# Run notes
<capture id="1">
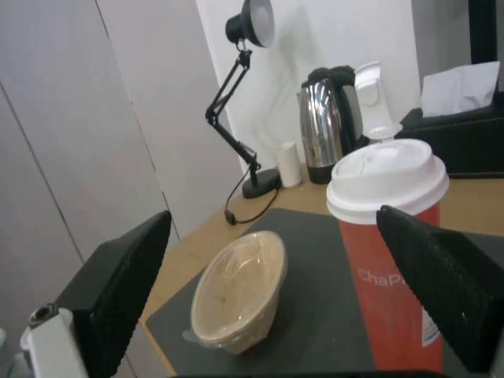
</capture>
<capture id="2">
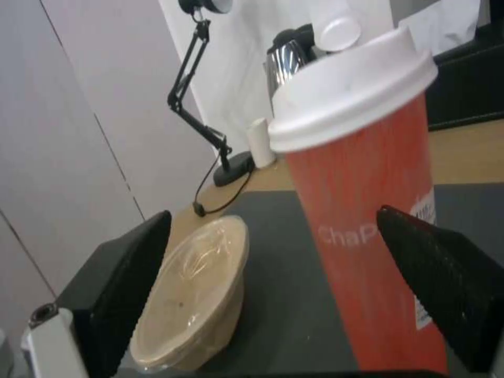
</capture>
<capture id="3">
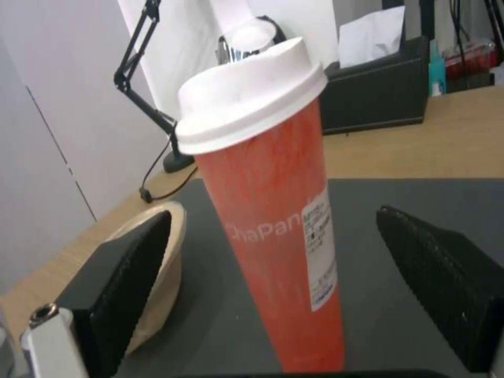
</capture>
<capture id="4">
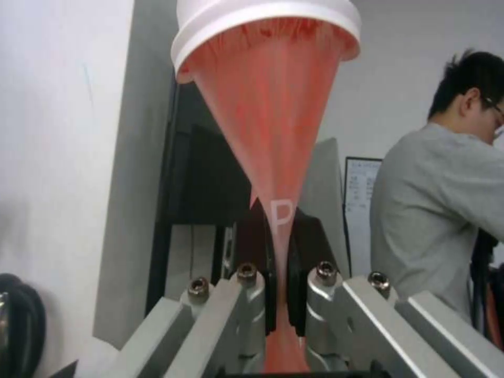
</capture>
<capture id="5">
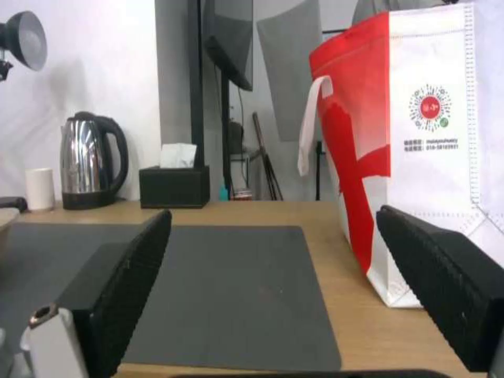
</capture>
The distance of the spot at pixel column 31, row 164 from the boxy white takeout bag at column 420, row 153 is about 127.4 cm.
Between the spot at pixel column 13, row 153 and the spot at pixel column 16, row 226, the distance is 48.9 cm.
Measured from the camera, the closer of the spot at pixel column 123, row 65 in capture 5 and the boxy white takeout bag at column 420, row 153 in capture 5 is the boxy white takeout bag at column 420, row 153 in capture 5.
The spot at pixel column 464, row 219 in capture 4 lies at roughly 79.3 cm from the camera.
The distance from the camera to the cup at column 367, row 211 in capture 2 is 12.9 cm.
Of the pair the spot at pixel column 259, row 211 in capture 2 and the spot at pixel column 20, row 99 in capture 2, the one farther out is the spot at pixel column 20, row 99 in capture 2.
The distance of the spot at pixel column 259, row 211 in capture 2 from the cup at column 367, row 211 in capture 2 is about 42.5 cm.
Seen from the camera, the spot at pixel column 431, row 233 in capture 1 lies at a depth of 9.1 cm.
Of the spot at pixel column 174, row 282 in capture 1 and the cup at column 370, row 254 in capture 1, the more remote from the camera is the spot at pixel column 174, row 282 in capture 1.
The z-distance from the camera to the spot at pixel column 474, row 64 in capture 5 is 30.5 cm.
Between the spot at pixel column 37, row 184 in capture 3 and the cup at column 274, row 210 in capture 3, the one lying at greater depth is the spot at pixel column 37, row 184 in capture 3.
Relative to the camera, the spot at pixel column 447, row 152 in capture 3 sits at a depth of 37.5 cm.
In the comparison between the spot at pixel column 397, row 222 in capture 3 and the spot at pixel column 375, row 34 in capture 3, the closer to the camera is the spot at pixel column 397, row 222 in capture 3.
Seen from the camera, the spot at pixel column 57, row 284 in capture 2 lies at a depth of 102.9 cm.
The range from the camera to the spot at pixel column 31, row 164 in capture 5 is 99.5 cm.
